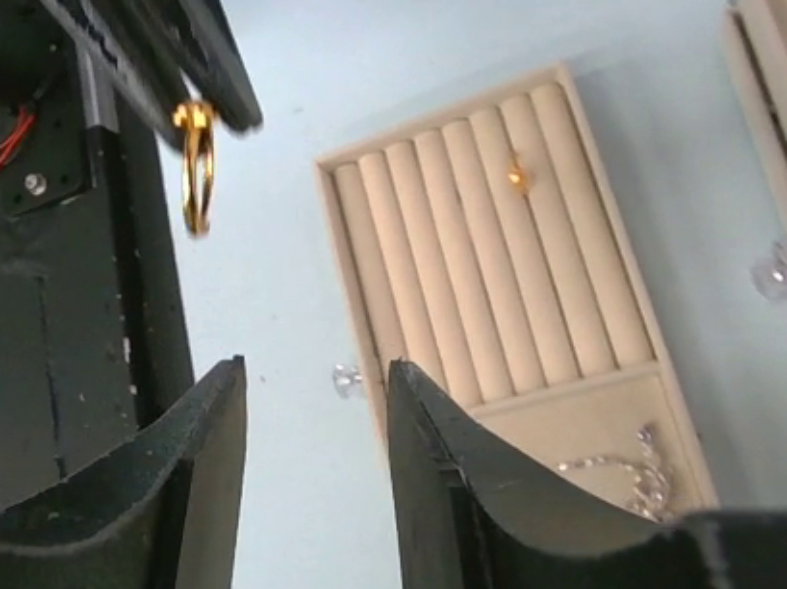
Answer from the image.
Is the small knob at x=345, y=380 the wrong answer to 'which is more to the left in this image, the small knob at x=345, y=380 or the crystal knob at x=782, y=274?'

No.

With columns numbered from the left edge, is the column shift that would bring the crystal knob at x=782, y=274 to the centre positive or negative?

Negative.

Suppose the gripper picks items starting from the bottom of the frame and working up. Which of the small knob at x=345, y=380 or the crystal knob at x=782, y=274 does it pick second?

The crystal knob.

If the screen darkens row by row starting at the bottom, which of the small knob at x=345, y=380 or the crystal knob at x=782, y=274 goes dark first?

The small knob.

